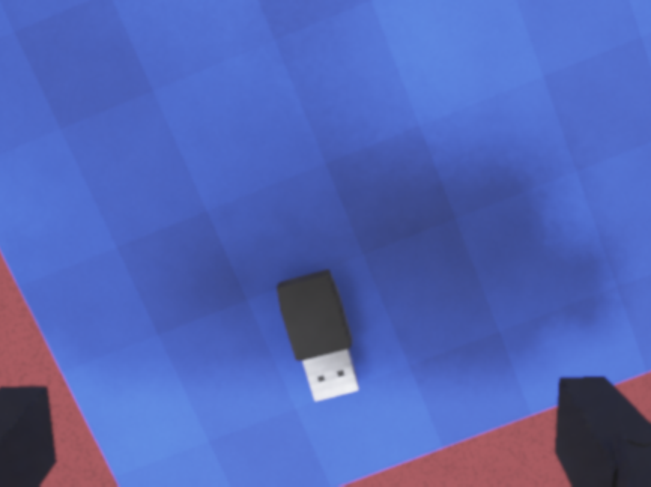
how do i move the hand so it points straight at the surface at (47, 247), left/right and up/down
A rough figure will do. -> left by 0.07 m / up by 0.02 m
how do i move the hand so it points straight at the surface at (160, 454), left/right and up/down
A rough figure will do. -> left by 0.04 m / down by 0.04 m
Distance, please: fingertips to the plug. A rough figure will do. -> about 0.04 m
